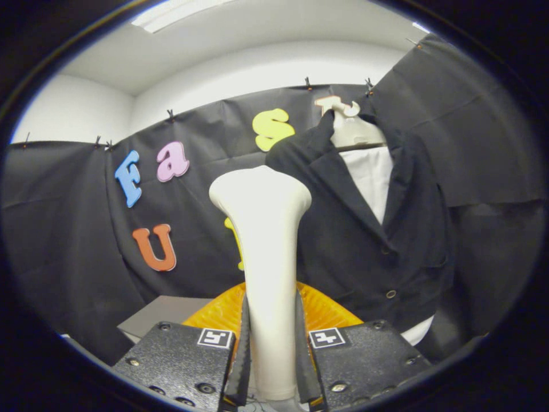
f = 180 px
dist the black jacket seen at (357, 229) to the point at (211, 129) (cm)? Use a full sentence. Between the black jacket seen at (357, 229) and the point at (211, 129), the distance is 86.4 cm.
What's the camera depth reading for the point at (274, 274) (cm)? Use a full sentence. The distance between the lens and the point at (274, 274) is 10.7 cm.
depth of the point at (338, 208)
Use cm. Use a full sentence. Relative to the camera, the point at (338, 208) sits at a depth of 32.6 cm.
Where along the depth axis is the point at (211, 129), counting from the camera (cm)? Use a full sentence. Looking through the camera, the point at (211, 129) is about 83.0 cm away.
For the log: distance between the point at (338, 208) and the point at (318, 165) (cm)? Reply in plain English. Straight-line distance, the point at (338, 208) to the point at (318, 165): 10.0 cm.
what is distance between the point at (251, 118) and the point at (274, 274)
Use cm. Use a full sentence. Measured point to point, the point at (251, 118) and the point at (274, 274) are 91.0 cm apart.
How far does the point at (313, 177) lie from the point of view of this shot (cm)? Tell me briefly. The camera depth at the point at (313, 177) is 34.2 cm.
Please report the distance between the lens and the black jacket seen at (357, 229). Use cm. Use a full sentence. Looking through the camera, the black jacket seen at (357, 229) is about 31.7 cm away.
